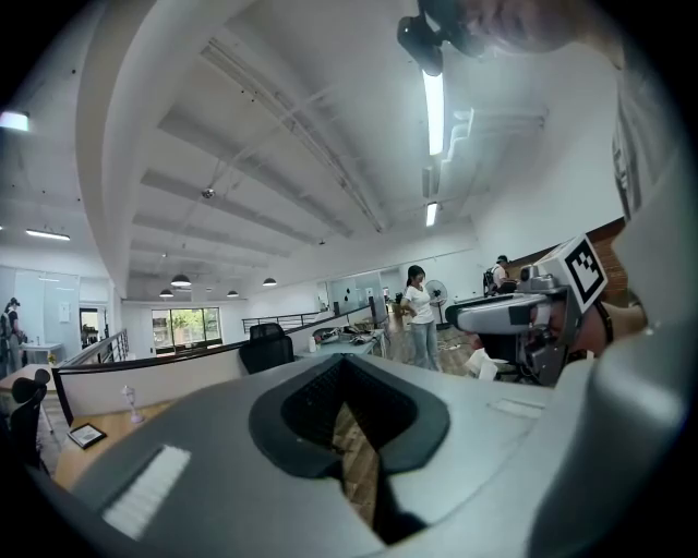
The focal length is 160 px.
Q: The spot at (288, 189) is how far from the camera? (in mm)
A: 3206 mm.
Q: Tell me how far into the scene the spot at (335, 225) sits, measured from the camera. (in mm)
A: 5084 mm.
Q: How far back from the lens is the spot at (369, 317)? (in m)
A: 4.725 m.
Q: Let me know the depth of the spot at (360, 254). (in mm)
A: 6054 mm.
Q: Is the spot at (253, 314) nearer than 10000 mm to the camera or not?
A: Yes.
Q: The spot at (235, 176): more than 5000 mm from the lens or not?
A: No.
